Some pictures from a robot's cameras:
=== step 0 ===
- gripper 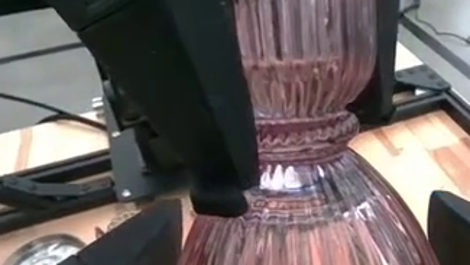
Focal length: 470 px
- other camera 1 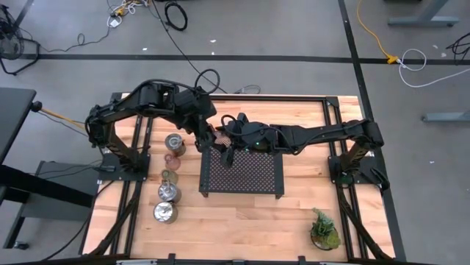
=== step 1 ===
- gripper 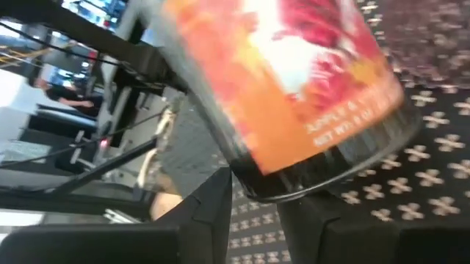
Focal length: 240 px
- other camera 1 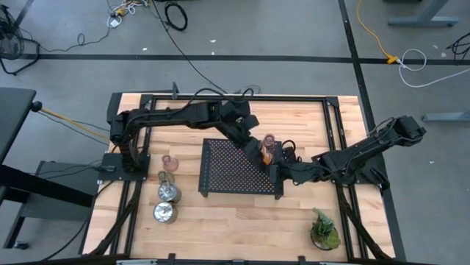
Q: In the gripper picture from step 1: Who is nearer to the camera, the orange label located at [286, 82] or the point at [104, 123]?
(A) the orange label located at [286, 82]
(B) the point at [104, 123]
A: A
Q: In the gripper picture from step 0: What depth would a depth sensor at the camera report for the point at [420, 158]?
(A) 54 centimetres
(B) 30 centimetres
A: A
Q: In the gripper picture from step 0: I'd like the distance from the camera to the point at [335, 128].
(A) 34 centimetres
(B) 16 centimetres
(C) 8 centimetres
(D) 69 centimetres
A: C
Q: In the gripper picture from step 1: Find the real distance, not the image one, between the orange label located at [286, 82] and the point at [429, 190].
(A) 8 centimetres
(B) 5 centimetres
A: A
